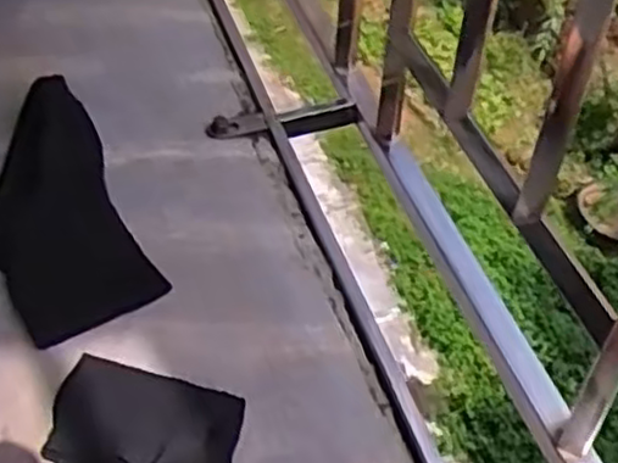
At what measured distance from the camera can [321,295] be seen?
0.601m

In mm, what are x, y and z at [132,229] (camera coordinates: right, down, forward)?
(-129, -1, 630)

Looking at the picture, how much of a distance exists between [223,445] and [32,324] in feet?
0.517

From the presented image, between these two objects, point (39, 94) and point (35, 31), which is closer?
point (39, 94)

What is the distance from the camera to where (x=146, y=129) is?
70.8 cm

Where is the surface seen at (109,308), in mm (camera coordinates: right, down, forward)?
(-133, 52, 578)

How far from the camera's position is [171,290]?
0.590m

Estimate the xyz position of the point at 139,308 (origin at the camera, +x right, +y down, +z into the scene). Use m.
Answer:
(-0.113, 0.052, 0.579)

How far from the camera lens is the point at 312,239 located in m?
0.644

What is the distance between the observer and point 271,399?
538 millimetres

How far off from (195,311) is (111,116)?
21.4 centimetres

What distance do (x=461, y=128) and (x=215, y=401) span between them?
0.801 feet

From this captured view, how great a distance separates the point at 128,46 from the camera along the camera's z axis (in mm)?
781

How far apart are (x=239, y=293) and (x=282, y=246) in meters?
0.054

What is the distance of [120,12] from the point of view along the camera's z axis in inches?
32.06

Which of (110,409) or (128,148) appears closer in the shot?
(110,409)

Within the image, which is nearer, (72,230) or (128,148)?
(72,230)

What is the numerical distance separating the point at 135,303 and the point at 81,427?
10.4cm

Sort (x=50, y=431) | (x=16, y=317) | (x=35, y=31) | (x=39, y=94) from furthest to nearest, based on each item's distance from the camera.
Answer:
(x=35, y=31), (x=39, y=94), (x=16, y=317), (x=50, y=431)

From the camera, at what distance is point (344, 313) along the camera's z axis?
0.596 m

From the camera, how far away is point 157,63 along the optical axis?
764 millimetres

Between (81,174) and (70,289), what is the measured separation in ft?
0.338

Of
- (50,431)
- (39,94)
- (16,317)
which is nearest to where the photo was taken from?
(50,431)
